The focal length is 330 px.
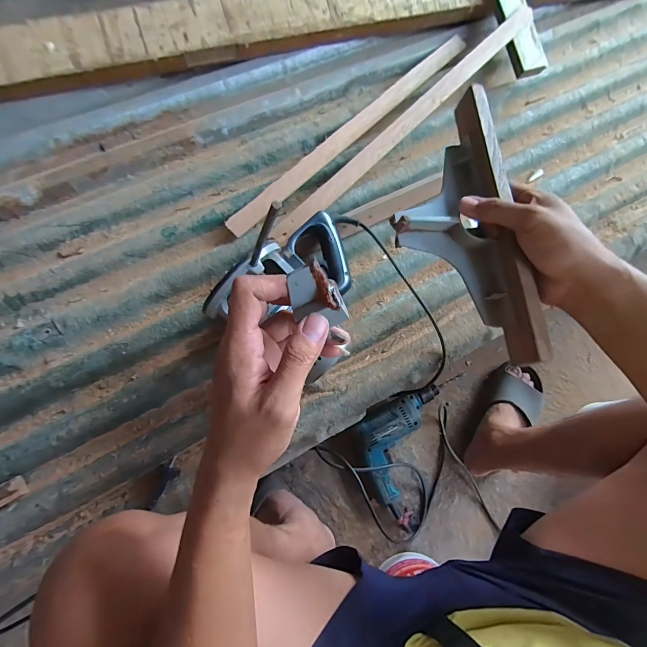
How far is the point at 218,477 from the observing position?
226 mm

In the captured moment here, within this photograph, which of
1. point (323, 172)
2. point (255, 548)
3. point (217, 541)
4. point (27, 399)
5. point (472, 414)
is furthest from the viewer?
point (472, 414)

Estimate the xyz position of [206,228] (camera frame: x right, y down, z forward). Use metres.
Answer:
(-0.224, -0.182, 0.636)

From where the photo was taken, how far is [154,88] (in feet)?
2.17

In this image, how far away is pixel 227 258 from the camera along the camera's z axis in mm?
621

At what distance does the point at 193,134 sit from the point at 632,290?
0.72 metres

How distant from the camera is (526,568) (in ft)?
1.31

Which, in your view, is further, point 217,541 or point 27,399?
point 27,399

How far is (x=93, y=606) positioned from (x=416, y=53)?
1.05 metres

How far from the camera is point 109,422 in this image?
0.54m

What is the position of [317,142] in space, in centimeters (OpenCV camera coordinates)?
(-1.3, -38.2, 70.2)

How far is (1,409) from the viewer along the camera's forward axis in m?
0.53

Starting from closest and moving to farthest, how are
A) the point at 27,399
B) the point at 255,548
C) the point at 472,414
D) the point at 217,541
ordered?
the point at 217,541 → the point at 255,548 → the point at 27,399 → the point at 472,414

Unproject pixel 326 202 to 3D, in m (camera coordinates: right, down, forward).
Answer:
(0.006, -0.235, 0.651)

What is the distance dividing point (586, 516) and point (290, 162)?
753 millimetres

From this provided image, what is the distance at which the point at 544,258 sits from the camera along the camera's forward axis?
307 mm

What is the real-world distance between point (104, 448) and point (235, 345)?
496 mm

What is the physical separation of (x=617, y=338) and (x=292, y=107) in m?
0.70

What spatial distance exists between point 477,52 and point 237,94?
20.15 inches

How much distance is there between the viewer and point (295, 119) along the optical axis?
71.4cm

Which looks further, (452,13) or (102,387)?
(452,13)

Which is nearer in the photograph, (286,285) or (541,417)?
(286,285)

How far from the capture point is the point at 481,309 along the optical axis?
13.17 inches
